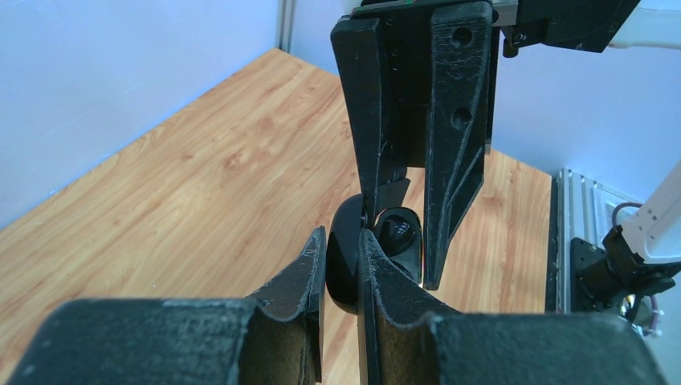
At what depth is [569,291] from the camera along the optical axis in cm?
55.9

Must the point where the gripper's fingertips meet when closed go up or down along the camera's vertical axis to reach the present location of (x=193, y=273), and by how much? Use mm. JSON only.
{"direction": "down", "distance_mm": 85}

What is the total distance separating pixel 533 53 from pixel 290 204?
543 mm

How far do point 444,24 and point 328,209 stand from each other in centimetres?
44.5

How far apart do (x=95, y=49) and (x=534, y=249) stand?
2.395 feet

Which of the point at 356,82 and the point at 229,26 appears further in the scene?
the point at 229,26

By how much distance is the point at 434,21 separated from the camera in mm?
135

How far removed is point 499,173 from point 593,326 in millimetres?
750

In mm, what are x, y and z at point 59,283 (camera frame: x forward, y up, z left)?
(407, -104, 341)

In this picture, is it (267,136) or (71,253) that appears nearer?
(71,253)

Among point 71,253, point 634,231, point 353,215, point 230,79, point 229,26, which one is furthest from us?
point 230,79

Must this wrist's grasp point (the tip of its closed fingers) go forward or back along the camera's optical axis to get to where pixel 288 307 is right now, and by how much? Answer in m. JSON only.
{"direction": "back", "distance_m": 0.079}

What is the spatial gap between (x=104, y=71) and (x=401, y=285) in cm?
54.3

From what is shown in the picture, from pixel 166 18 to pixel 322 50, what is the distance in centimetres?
39.7

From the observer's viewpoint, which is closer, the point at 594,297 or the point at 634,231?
the point at 634,231

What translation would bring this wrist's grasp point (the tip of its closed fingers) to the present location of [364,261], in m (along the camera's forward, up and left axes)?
(-0.043, -0.003, -0.007)

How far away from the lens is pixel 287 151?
2.057 ft

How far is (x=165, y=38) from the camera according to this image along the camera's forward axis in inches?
20.91

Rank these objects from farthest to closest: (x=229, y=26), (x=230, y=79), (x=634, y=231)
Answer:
(x=230, y=79) → (x=229, y=26) → (x=634, y=231)

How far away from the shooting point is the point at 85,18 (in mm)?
410

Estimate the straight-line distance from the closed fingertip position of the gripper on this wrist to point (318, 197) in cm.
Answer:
42.9

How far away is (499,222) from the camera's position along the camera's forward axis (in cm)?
63.1

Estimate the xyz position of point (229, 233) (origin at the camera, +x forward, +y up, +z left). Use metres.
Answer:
(0.499, -0.054, 0.169)

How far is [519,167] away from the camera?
2.454ft

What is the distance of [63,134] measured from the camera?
452 millimetres

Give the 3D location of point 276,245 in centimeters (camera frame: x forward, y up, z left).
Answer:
(50.3, -7.3, 10.1)

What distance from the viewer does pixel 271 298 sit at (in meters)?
0.077
